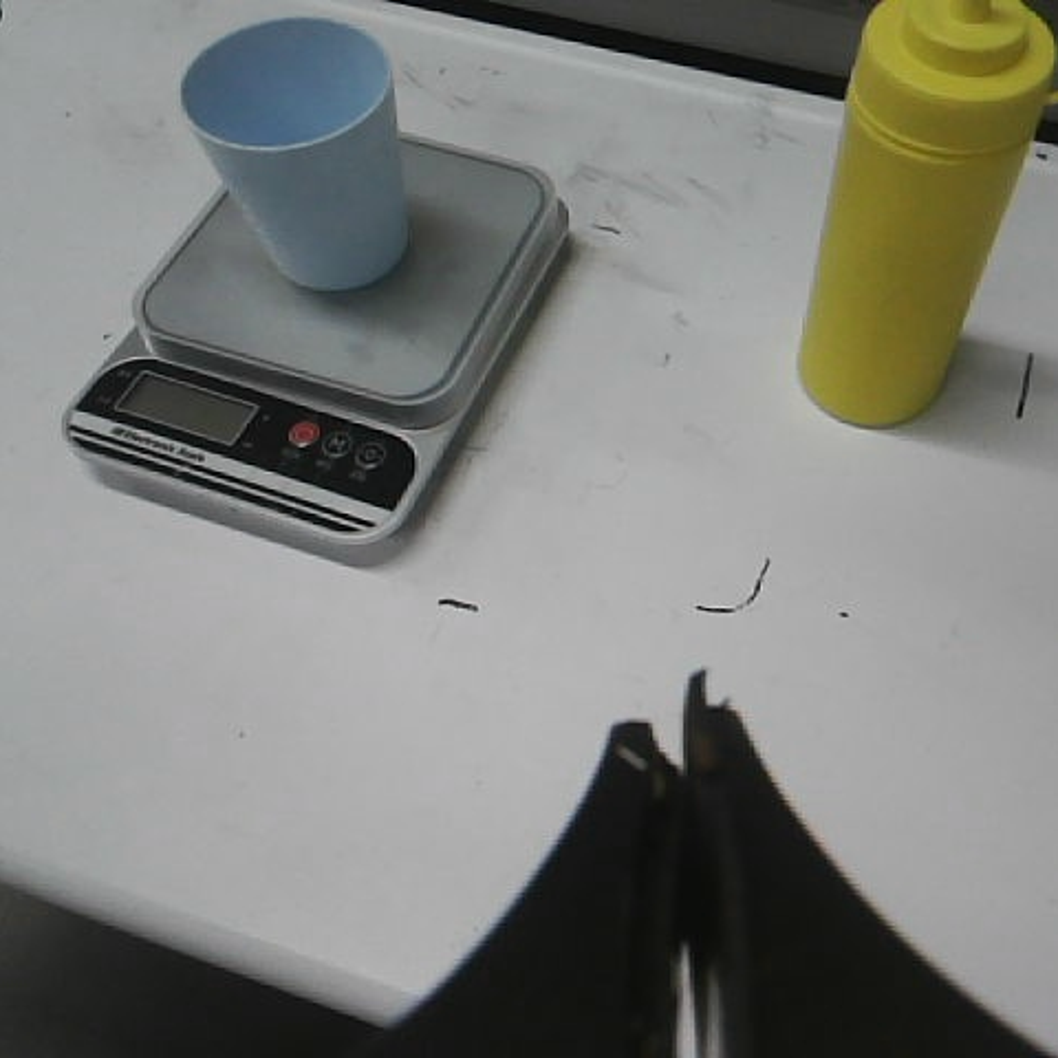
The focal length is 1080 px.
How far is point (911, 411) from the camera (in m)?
0.466
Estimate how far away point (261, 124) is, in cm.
42.4
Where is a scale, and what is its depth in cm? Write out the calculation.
Position in the image: (265, 406)
Edge pixels: (174, 246), (474, 410)
Span in the image = sqrt((474 - 174)^2 + (410 - 246)^2) = 342 px
Real span: about 14.9 cm
Distance from the camera = focal length * real span / span in the image = 1080 * 14.9 / 342 = 47.1 cm
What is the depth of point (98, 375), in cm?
44.7
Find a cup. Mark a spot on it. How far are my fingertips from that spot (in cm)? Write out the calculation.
Where the fingertips would meet: pixel (687, 801), depth: about 11.7 cm
Cup: pixel (292, 100), depth: about 42.9 cm
Ahead = object depth - fingertip depth = 42.9 - 11.7 = 31.2 cm
Right of the fingertips: about -14.7 cm
Down from the fingertips: about -19.0 cm
Distance = sqrt(ahead^2 + right^2 + down^2) = sqrt(31.2^2 + (-14.7)^2 + (-19.0)^2) = 39.4 cm
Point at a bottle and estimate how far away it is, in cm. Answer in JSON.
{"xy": [953, 76], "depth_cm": 33.5}
